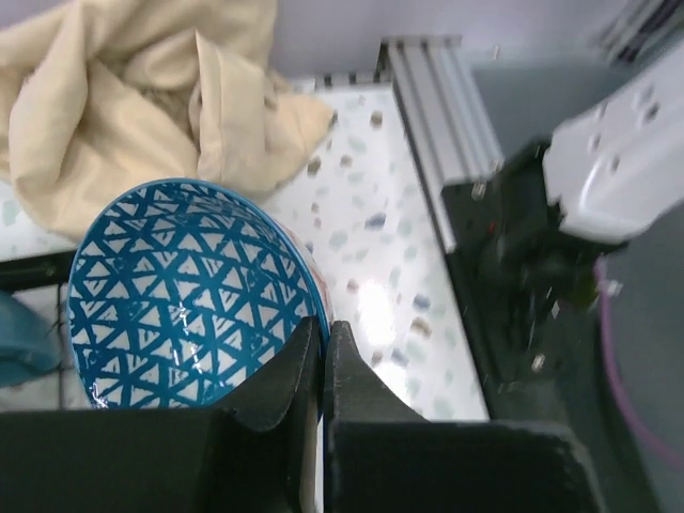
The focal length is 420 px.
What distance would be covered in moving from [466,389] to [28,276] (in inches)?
13.78

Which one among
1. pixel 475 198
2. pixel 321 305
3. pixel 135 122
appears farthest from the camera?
pixel 475 198

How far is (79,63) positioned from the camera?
0.931ft

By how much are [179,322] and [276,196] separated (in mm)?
243

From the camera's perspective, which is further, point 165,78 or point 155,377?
point 165,78

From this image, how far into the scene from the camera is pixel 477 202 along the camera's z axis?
41.1 centimetres

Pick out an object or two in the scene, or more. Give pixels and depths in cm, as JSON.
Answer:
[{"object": "round blue-and-white triangle-patterned ceramic bowl", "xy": [182, 299], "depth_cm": 17.6}]

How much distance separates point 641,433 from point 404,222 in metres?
0.267

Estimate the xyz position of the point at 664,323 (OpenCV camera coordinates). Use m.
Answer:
(0.296, 0.060, 0.387)

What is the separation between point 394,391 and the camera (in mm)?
345

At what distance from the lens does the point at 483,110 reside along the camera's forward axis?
0.464 m

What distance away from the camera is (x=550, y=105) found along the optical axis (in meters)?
0.476

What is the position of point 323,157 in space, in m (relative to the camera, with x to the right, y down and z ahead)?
(-0.026, -0.104, 0.425)

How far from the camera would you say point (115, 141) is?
33.1 cm

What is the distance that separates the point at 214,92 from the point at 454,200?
0.780ft

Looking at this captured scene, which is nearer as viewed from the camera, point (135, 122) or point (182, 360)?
point (182, 360)

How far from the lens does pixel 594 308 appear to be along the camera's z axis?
384 mm

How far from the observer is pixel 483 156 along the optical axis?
0.440 m
